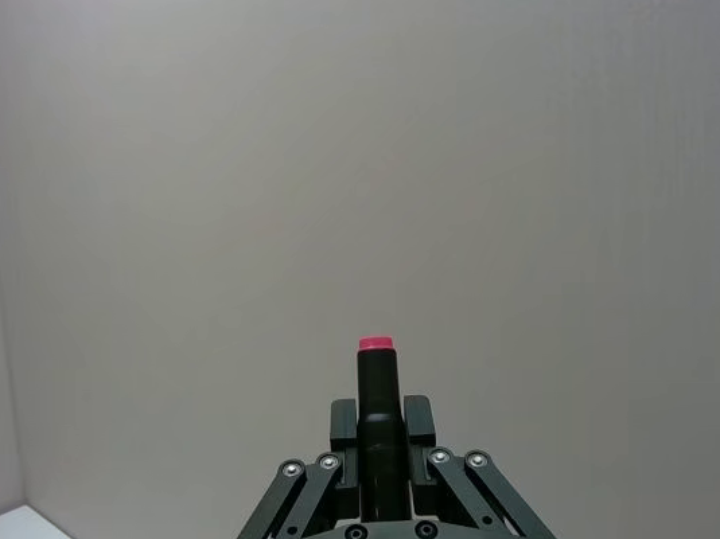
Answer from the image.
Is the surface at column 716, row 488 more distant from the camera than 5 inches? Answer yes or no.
Yes.
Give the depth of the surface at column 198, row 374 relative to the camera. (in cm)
43.8 centimeters.
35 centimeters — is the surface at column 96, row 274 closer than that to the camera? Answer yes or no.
No.
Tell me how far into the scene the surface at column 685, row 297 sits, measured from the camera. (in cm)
21.0 centimeters.
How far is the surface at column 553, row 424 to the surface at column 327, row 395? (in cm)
15.0 centimeters.
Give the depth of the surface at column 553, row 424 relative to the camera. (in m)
0.254 meters.
